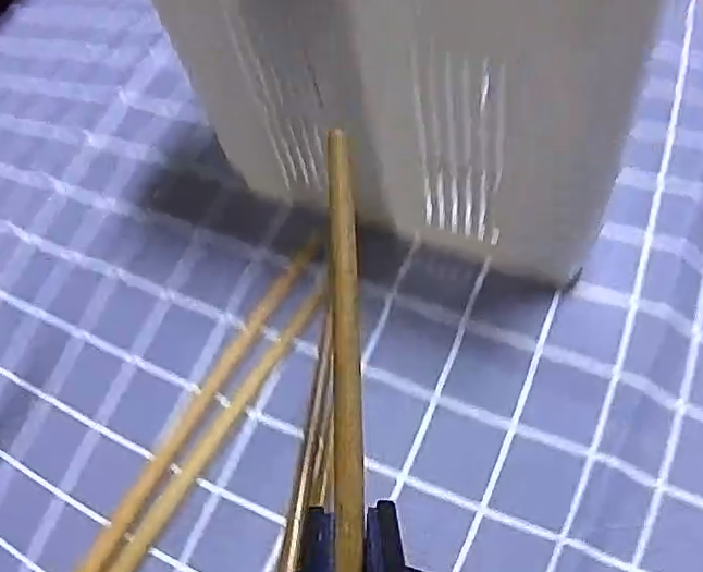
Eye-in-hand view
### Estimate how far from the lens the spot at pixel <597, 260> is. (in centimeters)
That's 21.5cm.

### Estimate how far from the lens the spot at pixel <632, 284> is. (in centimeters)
That's 20.8cm.

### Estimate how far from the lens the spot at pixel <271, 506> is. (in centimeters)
That's 19.0cm.

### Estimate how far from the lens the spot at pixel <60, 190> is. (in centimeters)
That's 27.0cm.

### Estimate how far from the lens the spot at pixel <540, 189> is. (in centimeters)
That's 17.6cm.

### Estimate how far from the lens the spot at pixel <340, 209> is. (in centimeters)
That's 15.4cm.

